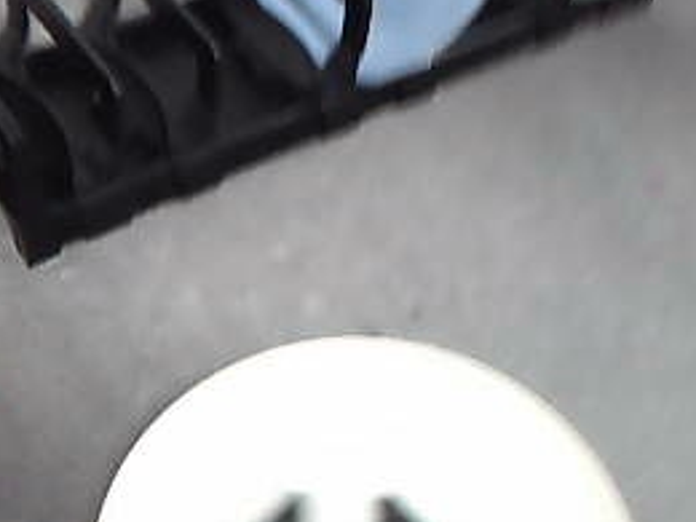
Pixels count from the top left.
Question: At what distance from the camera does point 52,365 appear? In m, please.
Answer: 0.519 metres.

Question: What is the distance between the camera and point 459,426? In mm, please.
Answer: 507 millimetres.

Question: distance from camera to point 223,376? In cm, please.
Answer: 51.1 centimetres.

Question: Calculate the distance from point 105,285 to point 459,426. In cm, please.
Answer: 17.3 centimetres.

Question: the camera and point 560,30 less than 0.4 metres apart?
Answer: No.

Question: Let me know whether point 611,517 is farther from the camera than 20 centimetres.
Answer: Yes.

